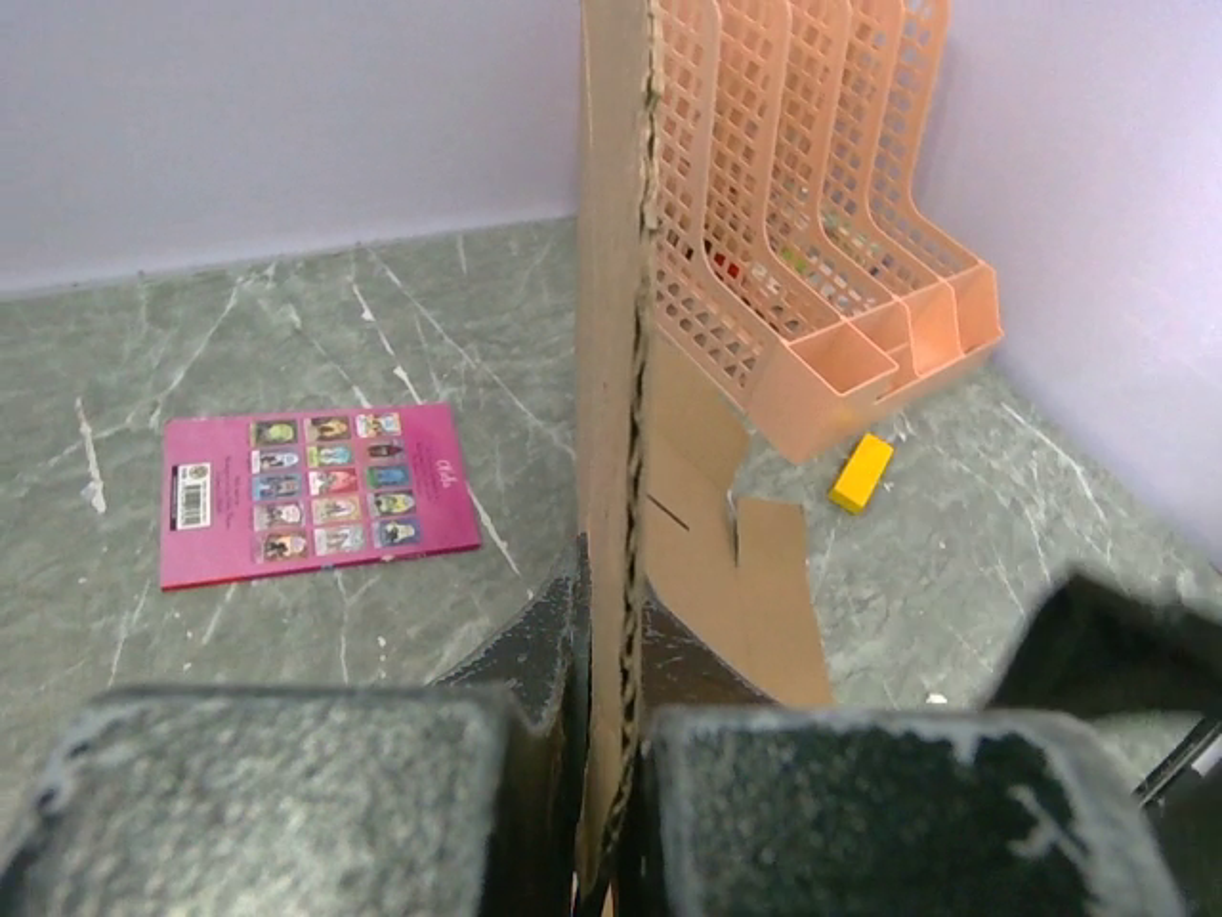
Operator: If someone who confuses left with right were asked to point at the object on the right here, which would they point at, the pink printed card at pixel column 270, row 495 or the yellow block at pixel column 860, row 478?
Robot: the pink printed card
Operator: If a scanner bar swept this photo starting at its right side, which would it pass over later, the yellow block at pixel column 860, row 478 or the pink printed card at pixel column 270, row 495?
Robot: the pink printed card
